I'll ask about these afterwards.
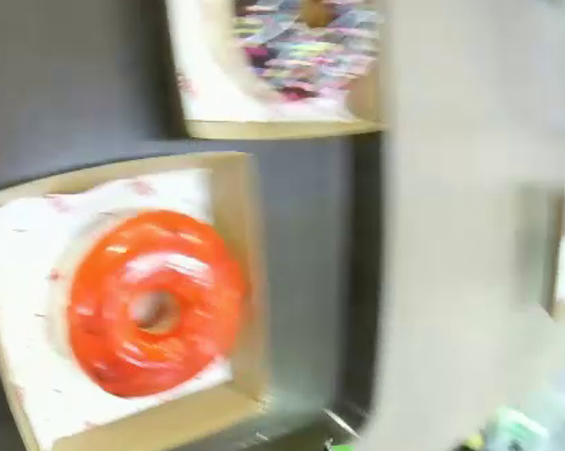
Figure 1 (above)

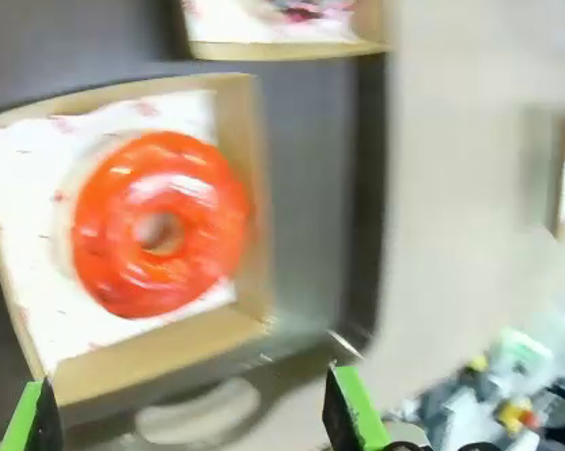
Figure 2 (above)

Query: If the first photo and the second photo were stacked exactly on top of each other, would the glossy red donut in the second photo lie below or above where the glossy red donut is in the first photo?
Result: above
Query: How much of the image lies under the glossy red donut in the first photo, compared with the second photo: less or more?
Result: less
